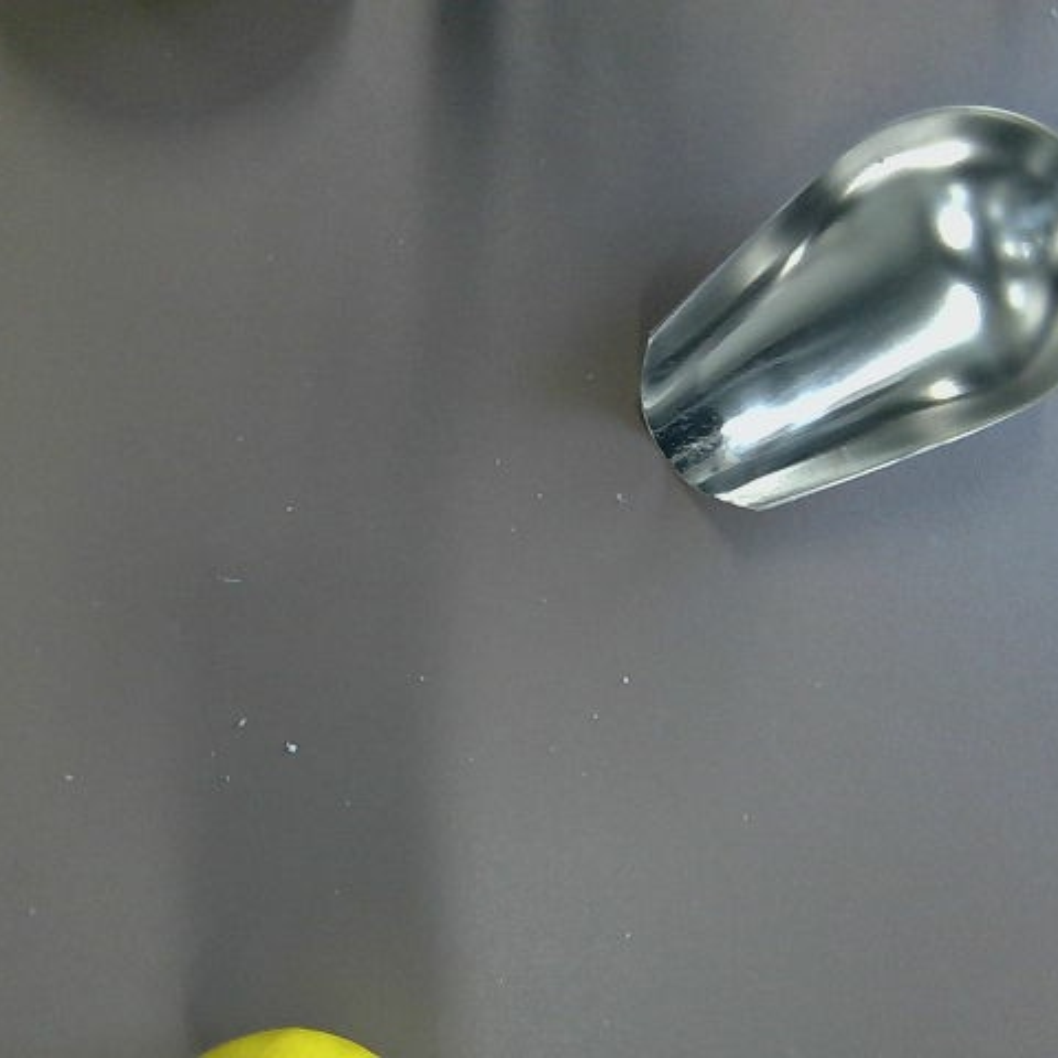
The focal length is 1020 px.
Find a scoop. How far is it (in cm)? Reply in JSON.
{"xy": [871, 309], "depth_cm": 31.7}
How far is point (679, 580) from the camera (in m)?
0.35
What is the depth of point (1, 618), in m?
0.36
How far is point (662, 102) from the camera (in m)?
0.35
